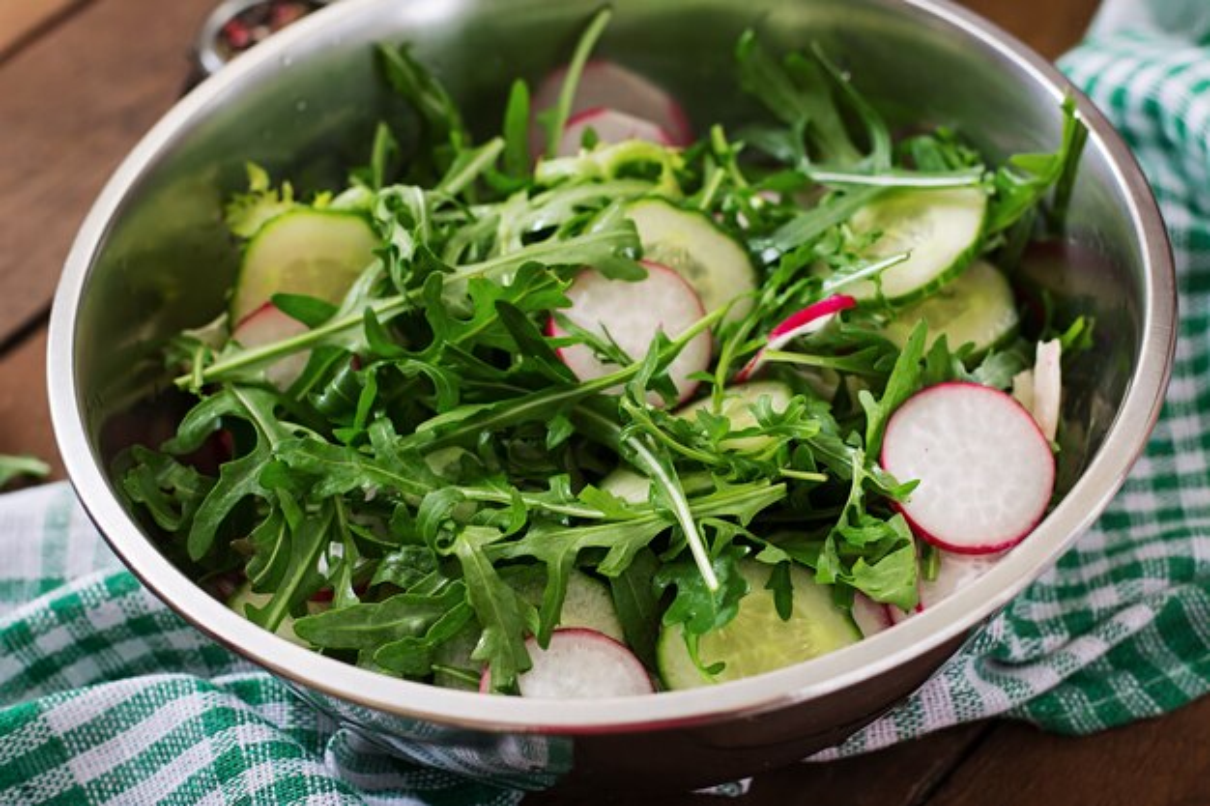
distance from camera to the white radish flesh at 969,466?
Estimated at 48.7 centimetres.

Which one is deeper in the image, the point at 45,654 or the radish slice at 580,669?
The point at 45,654 is the farther one.

Estimate how far from the lens the arugula leaf at 236,468 is.
About 49.8 centimetres.

closer to camera: the point at 1137,528 or the point at 433,507?
The point at 433,507 is closest.

Camera-to-salad at 617,383 range?
Estimated at 49.6 centimetres.

What distance separates the point at 980,310 from the camera?
I'd say 53.7 centimetres.

